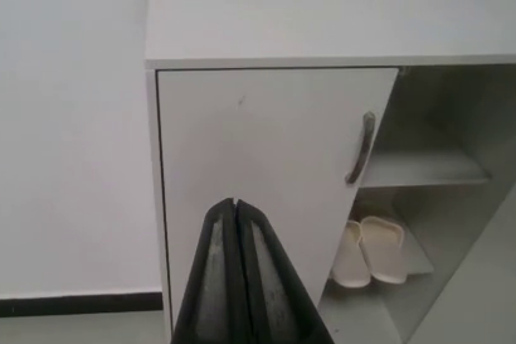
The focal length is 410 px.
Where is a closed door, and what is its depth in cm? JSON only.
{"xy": [266, 139], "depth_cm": 42.7}
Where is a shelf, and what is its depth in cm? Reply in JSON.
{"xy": [422, 170], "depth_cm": 59.8}
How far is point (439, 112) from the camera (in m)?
0.701
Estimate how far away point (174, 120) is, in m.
0.397
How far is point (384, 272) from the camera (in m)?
0.704
